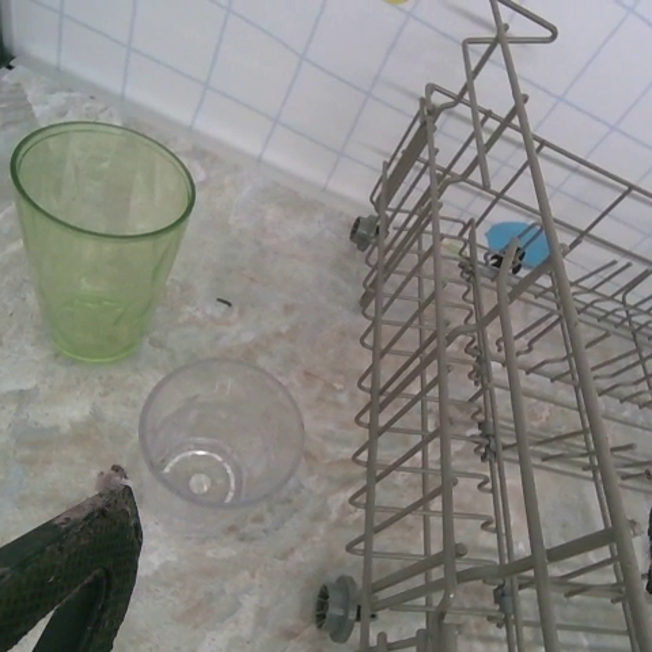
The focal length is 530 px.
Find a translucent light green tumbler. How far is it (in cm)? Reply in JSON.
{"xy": [106, 196], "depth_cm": 31.2}
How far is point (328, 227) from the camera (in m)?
0.53
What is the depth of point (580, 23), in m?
0.44
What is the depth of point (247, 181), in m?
0.52
